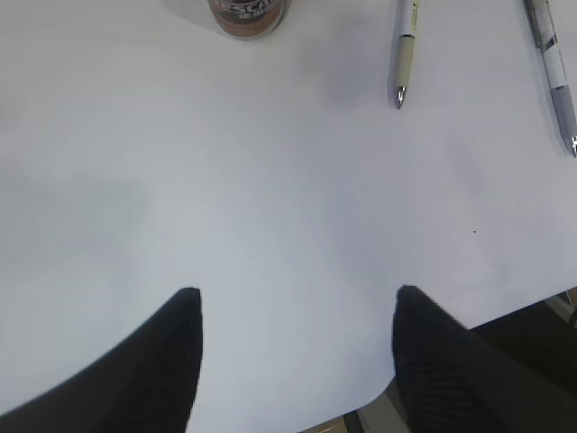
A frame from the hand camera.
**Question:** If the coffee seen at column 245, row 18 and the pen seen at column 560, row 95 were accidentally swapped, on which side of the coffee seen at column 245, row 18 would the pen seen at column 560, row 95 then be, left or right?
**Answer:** Left.

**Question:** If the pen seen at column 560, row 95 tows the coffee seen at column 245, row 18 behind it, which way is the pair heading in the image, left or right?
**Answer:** Right.

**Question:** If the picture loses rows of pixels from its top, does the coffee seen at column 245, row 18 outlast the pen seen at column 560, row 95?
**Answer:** No.

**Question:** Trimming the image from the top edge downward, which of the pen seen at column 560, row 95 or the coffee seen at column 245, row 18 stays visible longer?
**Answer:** The pen.

